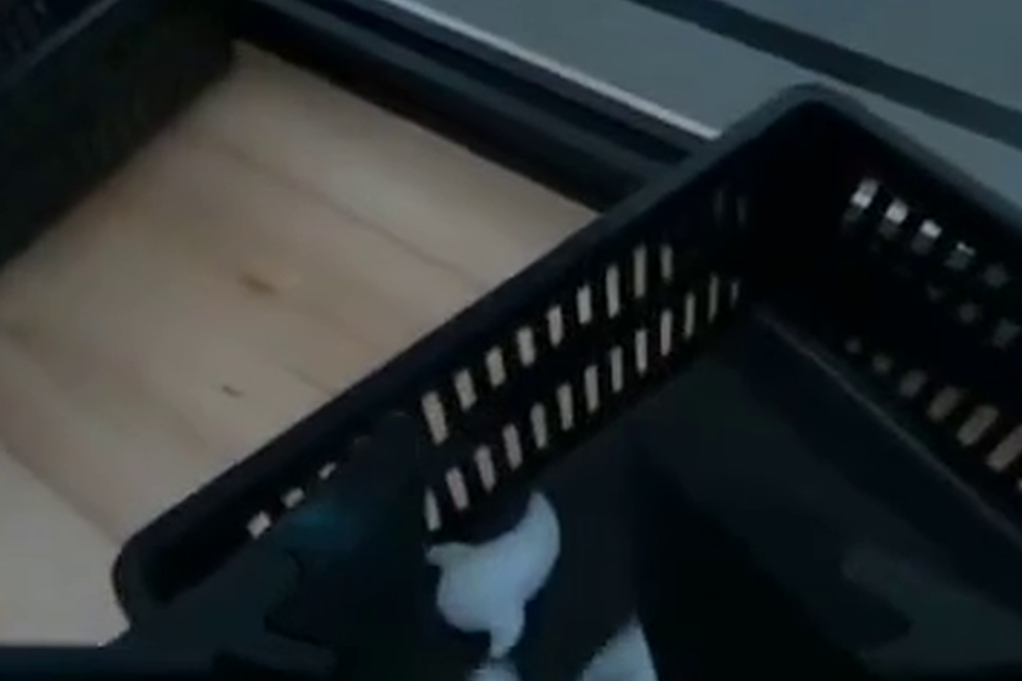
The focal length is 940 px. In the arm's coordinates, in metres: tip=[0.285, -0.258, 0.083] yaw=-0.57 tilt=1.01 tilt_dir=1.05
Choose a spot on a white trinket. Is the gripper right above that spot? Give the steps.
White trinket: pixel (495, 572)
Spot straight below the gripper: (527, 661)
Gap right in the picture ≈ -0.005 m
Gap up in the picture ≈ 0.013 m
Picture right, in the arm's axes = (cos(yaw), sin(yaw)) = (cos(-0.57), sin(-0.57)) = (0.842, -0.540)
Picture up, in the arm's axes = (-sin(yaw), cos(yaw)) = (0.540, 0.842)
Move = gap right × picture right + gap up × picture up = -0.005 × (0.842, -0.540) + 0.013 × (0.540, 0.842) = (0.003, 0.014) m
New position = tip + move = (0.285, -0.258) + (0.003, 0.014) = (0.288, -0.244) m
Length of the move = √(0.003² + 0.014²) = 0.014 m
Lined up (within 0.02 m)? 0.014 < 0.02, so yes
